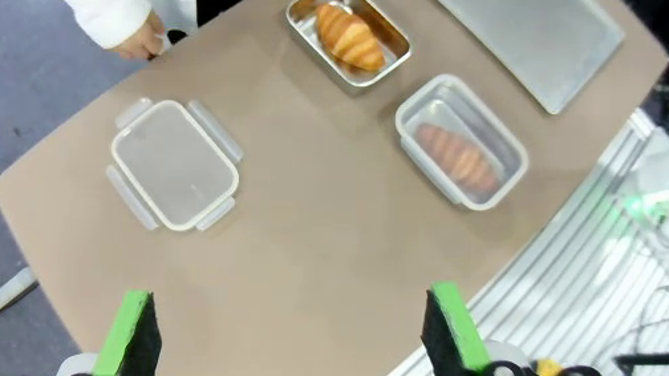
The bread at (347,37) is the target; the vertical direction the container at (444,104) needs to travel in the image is up.
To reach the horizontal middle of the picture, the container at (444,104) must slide left.
